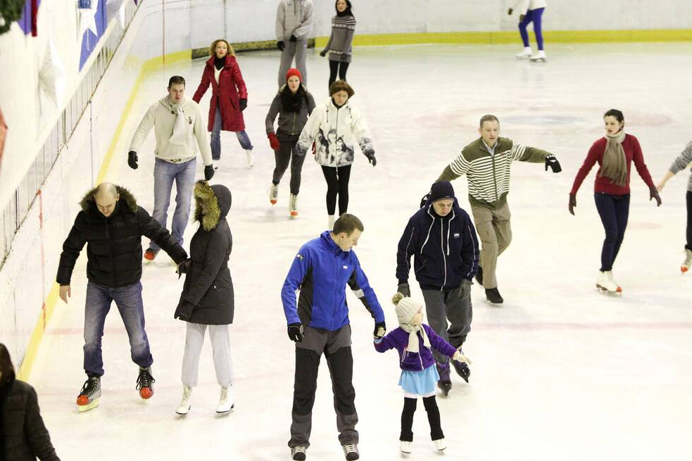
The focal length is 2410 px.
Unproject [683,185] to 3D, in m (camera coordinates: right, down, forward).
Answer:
(3.70, -0.49, 26.39)

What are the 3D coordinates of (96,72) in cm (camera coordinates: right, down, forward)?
(-246, -156, 2379)

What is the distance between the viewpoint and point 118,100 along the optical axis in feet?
94.3

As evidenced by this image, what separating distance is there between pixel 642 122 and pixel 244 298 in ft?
49.5

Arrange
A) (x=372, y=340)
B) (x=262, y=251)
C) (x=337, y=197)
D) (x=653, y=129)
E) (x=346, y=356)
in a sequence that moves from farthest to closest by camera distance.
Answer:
1. (x=653, y=129)
2. (x=337, y=197)
3. (x=262, y=251)
4. (x=372, y=340)
5. (x=346, y=356)

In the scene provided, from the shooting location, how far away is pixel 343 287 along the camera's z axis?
12.9m

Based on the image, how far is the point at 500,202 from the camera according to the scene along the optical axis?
17.8 m

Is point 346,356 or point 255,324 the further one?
point 255,324

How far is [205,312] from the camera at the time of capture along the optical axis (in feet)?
45.0

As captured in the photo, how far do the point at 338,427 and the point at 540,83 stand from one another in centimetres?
2735

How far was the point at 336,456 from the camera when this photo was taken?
1302cm

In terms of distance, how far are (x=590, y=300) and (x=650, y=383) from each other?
3.53 metres

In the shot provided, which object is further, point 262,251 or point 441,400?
point 262,251

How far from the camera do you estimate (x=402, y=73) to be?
41.9 meters

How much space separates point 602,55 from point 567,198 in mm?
21741

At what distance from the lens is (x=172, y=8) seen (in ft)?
137

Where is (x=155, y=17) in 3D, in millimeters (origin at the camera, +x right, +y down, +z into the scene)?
(-3156, -3542, 40011)

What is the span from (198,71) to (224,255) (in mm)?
27185

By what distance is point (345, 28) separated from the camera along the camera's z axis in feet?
113

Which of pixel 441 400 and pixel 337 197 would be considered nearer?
pixel 441 400

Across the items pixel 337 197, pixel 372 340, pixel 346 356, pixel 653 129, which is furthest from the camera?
pixel 653 129

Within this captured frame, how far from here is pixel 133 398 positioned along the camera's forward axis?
14.6 metres

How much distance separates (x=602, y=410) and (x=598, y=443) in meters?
0.93
